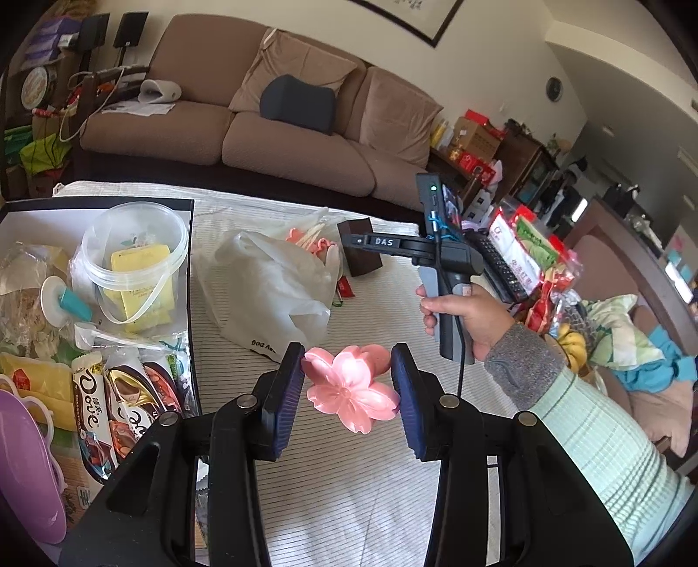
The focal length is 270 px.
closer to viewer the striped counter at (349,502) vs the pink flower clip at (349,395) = pink flower clip
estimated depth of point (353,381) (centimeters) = 11.1
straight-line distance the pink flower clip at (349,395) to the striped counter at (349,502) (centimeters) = 18.7
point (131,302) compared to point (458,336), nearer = point (131,302)
